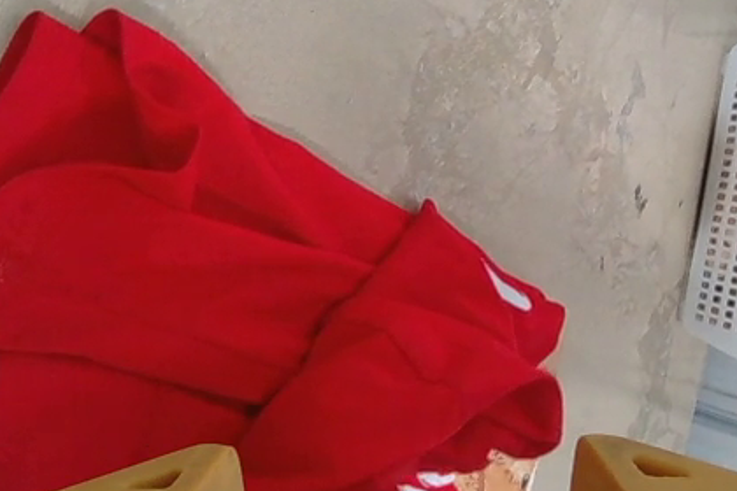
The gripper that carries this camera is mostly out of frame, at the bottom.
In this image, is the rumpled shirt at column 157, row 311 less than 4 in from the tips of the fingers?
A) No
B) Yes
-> A) No
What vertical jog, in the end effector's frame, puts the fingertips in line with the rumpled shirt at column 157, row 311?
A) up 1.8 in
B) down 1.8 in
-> B) down 1.8 in
